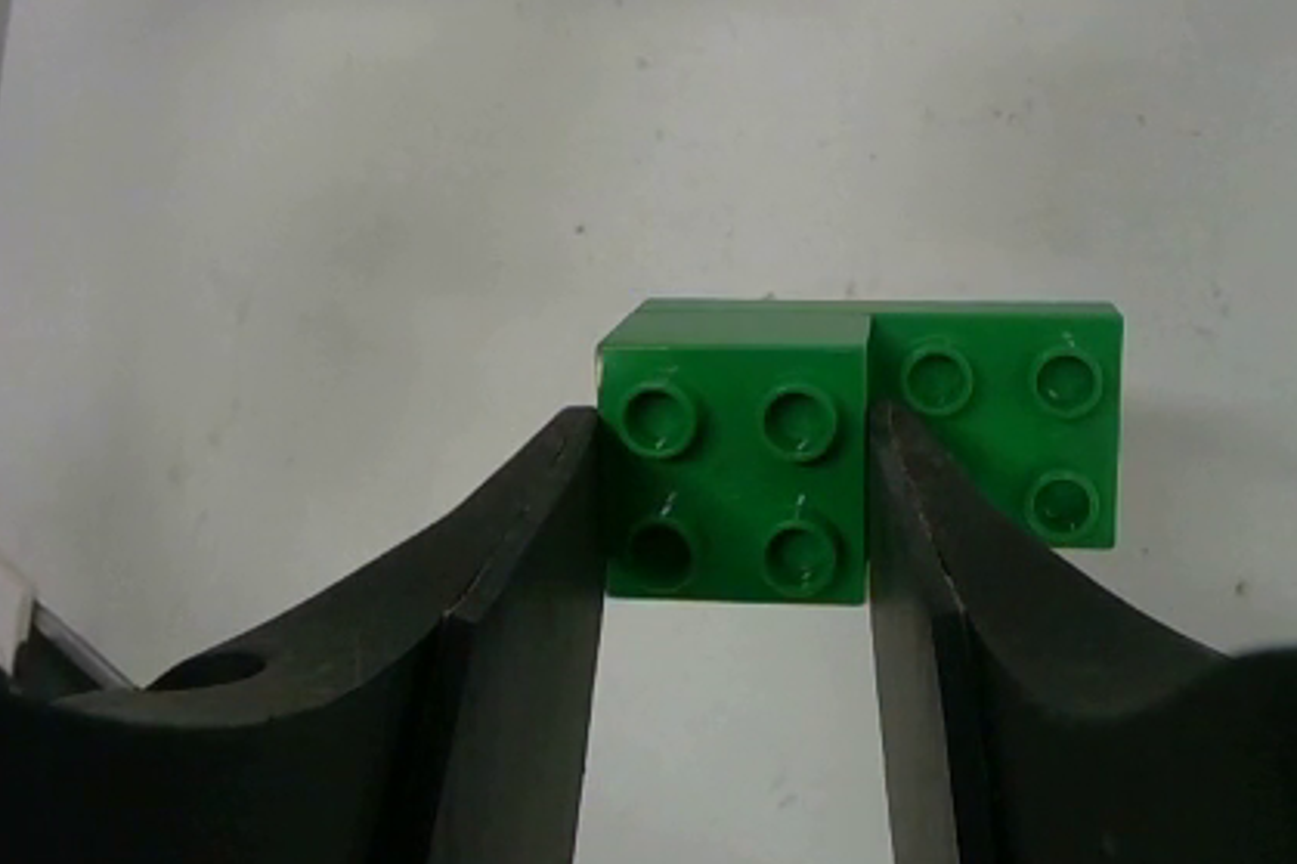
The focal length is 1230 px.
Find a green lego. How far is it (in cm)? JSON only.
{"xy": [732, 404], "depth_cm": 14.2}
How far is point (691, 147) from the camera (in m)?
0.314
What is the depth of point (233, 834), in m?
0.051
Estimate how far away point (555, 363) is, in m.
0.341
